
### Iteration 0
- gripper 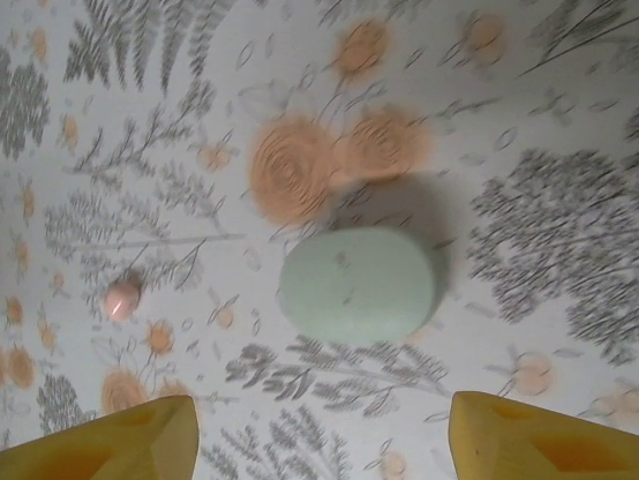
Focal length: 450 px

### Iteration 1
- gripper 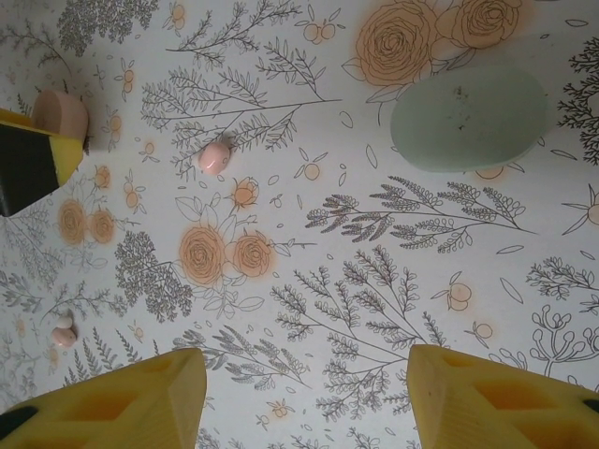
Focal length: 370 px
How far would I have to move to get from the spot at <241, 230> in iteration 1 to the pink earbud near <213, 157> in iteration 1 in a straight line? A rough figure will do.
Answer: ~48 mm
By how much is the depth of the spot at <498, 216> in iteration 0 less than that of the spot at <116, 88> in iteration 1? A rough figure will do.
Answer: 121 mm
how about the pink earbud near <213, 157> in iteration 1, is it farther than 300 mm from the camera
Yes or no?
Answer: no
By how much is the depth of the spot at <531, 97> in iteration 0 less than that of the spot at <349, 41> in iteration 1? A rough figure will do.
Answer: 44 mm
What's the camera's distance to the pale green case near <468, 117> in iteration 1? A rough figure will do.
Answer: ~145 mm
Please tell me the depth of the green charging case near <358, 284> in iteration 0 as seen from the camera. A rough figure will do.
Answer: ~154 mm
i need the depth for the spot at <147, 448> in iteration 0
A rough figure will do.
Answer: ~69 mm
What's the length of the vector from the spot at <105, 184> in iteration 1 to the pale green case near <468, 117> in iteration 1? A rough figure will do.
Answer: ~267 mm
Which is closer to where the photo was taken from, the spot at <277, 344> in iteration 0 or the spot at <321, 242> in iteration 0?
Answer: the spot at <321, 242> in iteration 0
